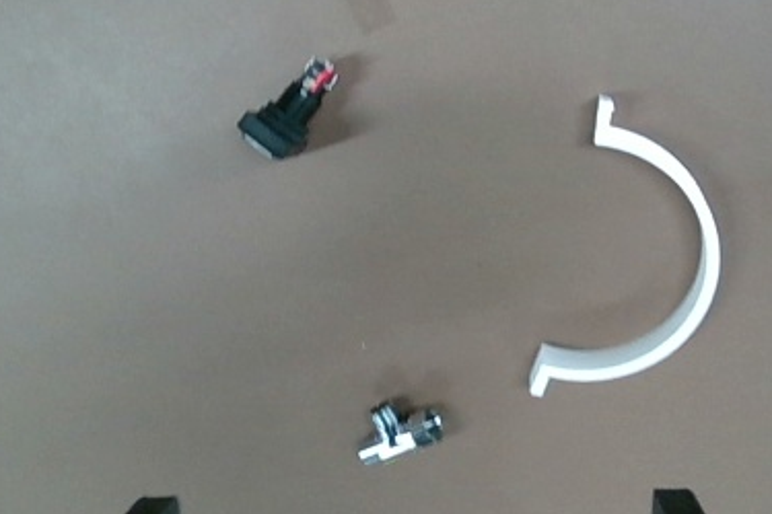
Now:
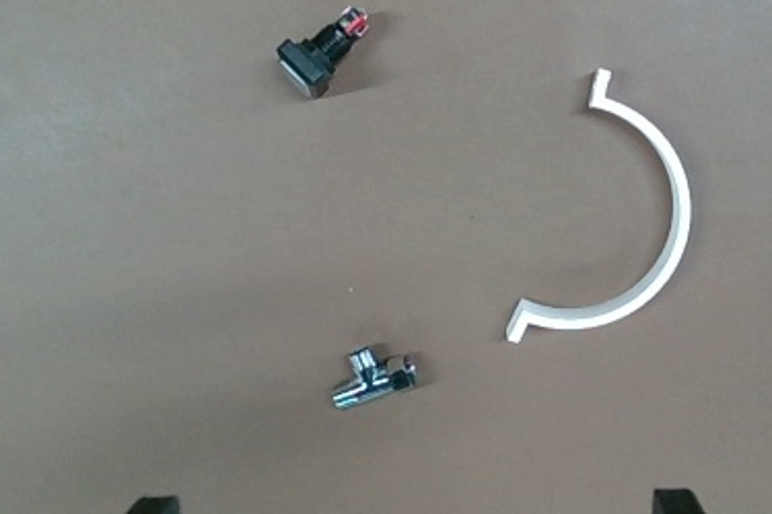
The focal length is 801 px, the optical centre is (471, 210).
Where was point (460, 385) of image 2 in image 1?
[487, 432]
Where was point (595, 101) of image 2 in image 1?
[600, 135]
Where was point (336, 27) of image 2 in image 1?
[300, 87]
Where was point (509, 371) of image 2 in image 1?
[539, 416]
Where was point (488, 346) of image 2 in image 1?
[514, 393]
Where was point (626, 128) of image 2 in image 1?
[638, 160]
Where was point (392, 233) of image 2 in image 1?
[396, 287]
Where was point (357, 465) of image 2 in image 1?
[393, 512]
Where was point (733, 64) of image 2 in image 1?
[762, 70]
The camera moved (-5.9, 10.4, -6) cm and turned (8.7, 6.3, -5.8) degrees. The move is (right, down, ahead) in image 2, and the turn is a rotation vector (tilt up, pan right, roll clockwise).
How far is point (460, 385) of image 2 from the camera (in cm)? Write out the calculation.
Same point in image 1: (487, 432)
Lens distortion: small
With the camera's turn undone = (487, 432) rotated by (-8.7, -6.3, 5.8) degrees = (367, 567)
Parallax in y = 567 - 385 = 182 px
Pixels from centre = 567 - 210 = 357 px
Depth = (focal length * move down - pixels from centre * move ahead) / parallax = (801 * 10.4 - 357 * (-6)) / 182 = (8330.4 - (-2142)) / 182 = 10472.4 / 182 = 57.5 cm
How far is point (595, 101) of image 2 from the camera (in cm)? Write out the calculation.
Same point in image 1: (600, 135)
Lens distortion: small
With the camera's turn undone = (600, 135) rotated by (-8.7, -6.3, 5.8) degrees = (511, 266)
Parallax in y = 266 - 101 = 165 px
Pixels from centre = 266 - 210 = 56 px
Depth = (focal length * move down - pixels from centre * move ahead) / parallax = (801 * 10.4 - 56 * (-6)) / 165 = (8330.4 - (-336)) / 165 = 8666.4 / 165 = 52.5 cm
